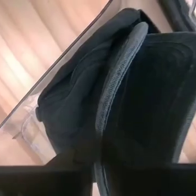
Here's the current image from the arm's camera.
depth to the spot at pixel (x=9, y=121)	24.6 cm
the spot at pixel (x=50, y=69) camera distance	23.5 cm
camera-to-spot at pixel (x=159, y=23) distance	22.7 cm
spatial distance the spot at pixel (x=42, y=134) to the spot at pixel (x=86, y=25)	16.3 cm
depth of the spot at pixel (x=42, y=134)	25.3 cm
